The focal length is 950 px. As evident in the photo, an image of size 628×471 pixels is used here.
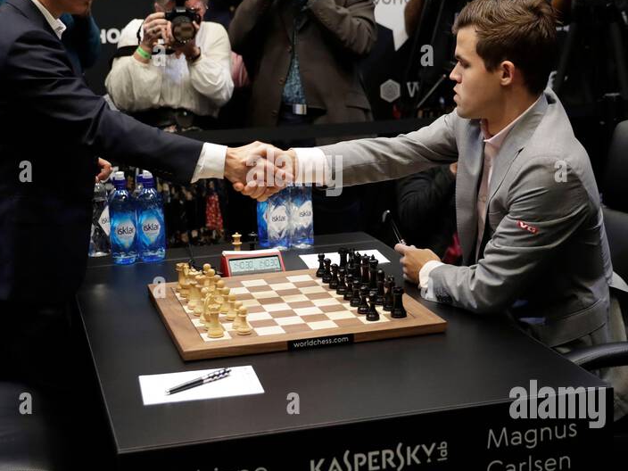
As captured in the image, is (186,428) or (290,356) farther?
(290,356)

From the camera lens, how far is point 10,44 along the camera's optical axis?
2.35 m

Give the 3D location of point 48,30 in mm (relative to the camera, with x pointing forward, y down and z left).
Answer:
(2513, -546, 707)

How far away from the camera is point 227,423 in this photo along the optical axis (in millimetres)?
1651

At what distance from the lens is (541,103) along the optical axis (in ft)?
7.76

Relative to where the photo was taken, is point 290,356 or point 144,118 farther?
point 144,118

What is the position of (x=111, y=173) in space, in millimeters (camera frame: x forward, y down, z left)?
(3219, -211, 687)

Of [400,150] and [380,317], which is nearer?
[380,317]

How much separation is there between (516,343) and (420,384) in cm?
33

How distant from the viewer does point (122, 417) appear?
1.68 metres

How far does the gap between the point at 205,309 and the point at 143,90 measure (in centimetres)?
172

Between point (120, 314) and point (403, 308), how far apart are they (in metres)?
0.68

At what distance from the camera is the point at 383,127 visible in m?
3.69

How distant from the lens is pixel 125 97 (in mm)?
3633

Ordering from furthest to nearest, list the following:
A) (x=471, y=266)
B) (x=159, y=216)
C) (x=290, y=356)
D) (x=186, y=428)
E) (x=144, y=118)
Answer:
(x=144, y=118) > (x=159, y=216) > (x=471, y=266) > (x=290, y=356) > (x=186, y=428)

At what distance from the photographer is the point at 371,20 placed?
393cm

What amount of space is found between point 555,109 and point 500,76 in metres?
0.18

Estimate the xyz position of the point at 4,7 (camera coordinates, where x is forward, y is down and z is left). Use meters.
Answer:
(2.45, -0.59, 0.80)

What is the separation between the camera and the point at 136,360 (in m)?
1.96

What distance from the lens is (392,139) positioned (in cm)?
279

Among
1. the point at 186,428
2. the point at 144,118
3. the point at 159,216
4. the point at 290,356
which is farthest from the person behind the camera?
the point at 144,118

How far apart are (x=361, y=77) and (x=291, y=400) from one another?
317 centimetres

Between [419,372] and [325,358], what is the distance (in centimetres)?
20
